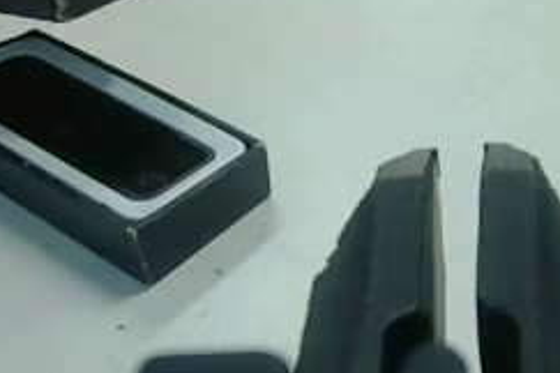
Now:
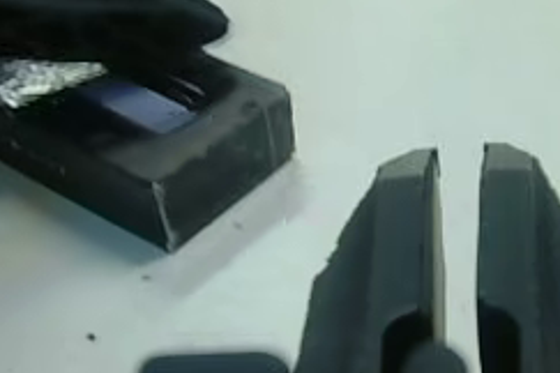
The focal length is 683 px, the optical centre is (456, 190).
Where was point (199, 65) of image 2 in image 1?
moved
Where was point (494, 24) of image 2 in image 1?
[499, 49]
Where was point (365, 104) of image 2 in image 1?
[361, 133]
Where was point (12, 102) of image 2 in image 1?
moved
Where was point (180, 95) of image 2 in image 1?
moved
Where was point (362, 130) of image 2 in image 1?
[356, 160]
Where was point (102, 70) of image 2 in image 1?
moved
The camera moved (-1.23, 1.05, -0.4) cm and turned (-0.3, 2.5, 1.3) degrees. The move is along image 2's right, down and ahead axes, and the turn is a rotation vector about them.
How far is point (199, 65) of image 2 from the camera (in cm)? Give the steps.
Match in image 1: it moved, so can't triangulate
Estimated depth ≈ 20.8 cm
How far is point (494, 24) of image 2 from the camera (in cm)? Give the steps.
Match in image 1: (499, 49)
Lens distortion: small
Without the rotation = (499, 49) rotated by (0.3, -2.5, -1.3) degrees = (466, 45)
Disparity in x = 466 - 494 = -28 px
Pixels from centre = 466 - 456 = 10 px
Depth = (focal length · move right - pixels from centre · move ahead) / disparity = (683 · (-1.23) - 10 · (-0.4)) / (-28) = (-840.09 - (-4)) / (-28) = -836.09 / (-28) = 29.9 cm
